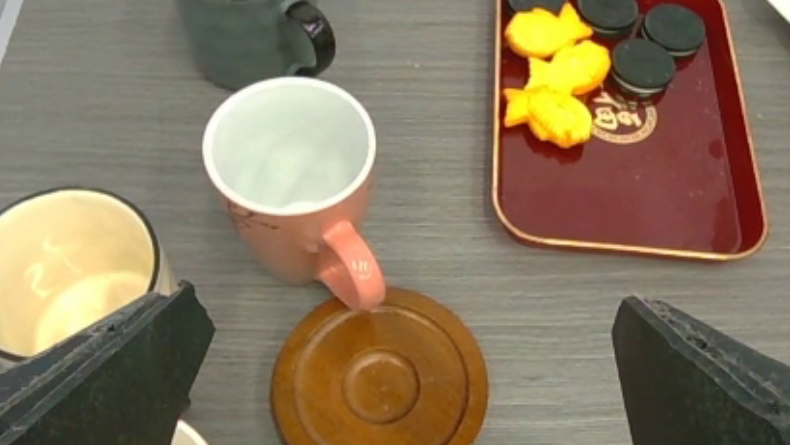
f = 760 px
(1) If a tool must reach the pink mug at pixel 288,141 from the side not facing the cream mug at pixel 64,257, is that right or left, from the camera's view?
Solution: Right
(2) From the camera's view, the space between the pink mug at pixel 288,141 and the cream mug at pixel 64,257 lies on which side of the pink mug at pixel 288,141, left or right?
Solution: Left
